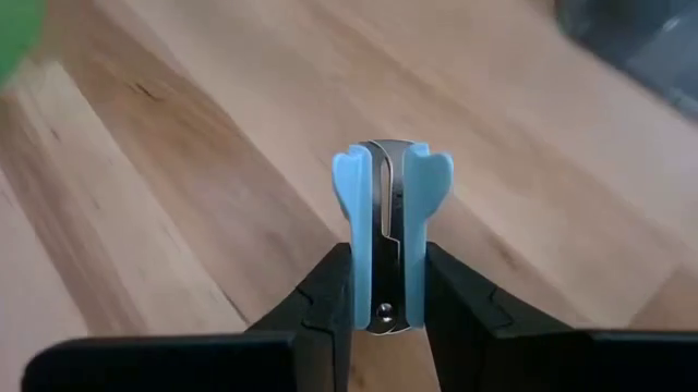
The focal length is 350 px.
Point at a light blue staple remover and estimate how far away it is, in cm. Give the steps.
Position in the image: (390, 180)
Endpoints: (393, 141), (393, 332)
Apparent span = 332 - 141 = 191 px
Real span ≈ 5.6 cm
Depth = focal length × real span / apparent span = 350 × 5.6 / 191 = 10.3 cm
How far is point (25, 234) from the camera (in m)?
0.148
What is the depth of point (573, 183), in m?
0.139
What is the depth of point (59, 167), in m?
0.159
